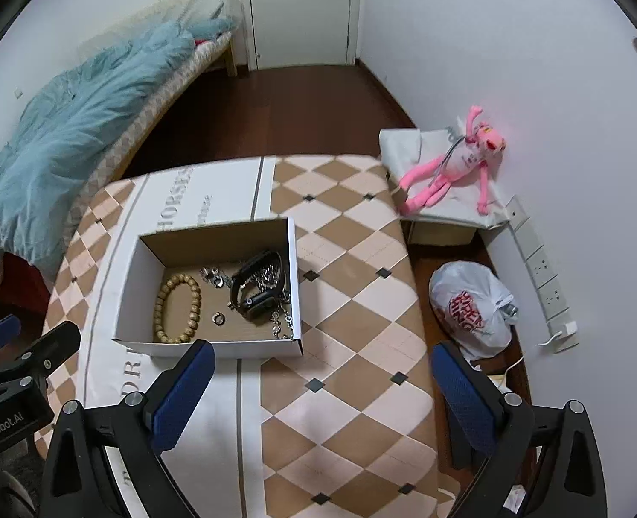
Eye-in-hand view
Q: how far point <126, 151> from point <235, 243>
Give it in millimeters. Answer in JSON.
A: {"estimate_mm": 600}
Q: how much further is point <126, 151> than point <294, 194> from the cam
Give it in millimeters. Answer in JSON.
A: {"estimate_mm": 183}
Q: At what distance from the camera does point <201, 253> appear (millimeters)? Answer in JSON.
A: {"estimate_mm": 283}
Q: From where the camera stands, is point <368, 445> or point <235, 243> closer? Answer in JSON.
A: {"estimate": "point <368, 445>"}
Q: Which object, point <326, 195> or point <370, 103>, has more distance to the camera? Answer in JSON.
A: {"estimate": "point <370, 103>"}
